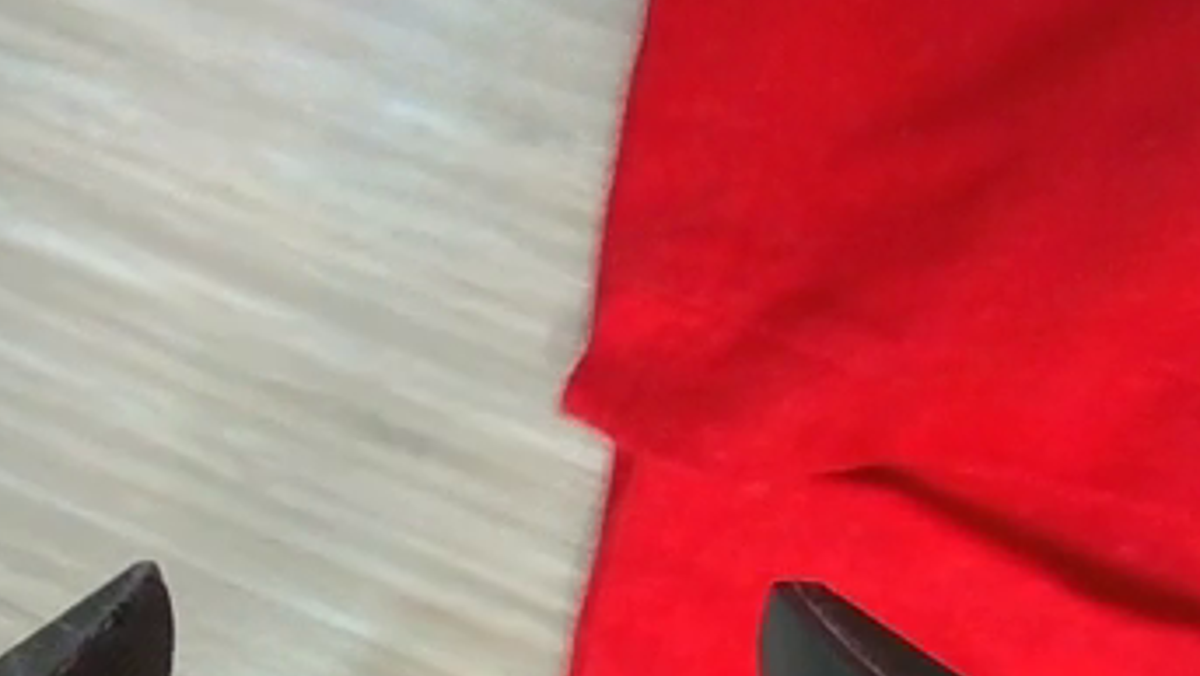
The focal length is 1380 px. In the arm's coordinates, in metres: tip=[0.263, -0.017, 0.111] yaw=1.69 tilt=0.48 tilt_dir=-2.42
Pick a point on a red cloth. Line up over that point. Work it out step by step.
Red cloth: pixel (1114, 260)
Spot straight below the gripper: (646, 278)
Gap right in the picture ≈ 0.072 m
Gap up in the picture ≈ 0.013 m
Picture right, in the arm's axes = (cos(yaw), sin(yaw)) = (cos(1.69), sin(1.69)) = (-0.119, 0.993)
Picture up, in the arm's axes = (-sin(yaw), cos(yaw)) = (-0.993, -0.119)
Move = gap right × picture right + gap up × picture up = 0.072 × (-0.119, 0.993) + 0.013 × (-0.993, -0.119) = (-0.021, 0.070) m
Goal = tip + move = (0.263, -0.017) + (-0.021, 0.070) = (0.242, 0.053) m
Length of the move = √((-0.021)² + 0.070²) = 0.073 m
Already lined up (within 0.02 m)? 0.073 ≥ 0.02, so no
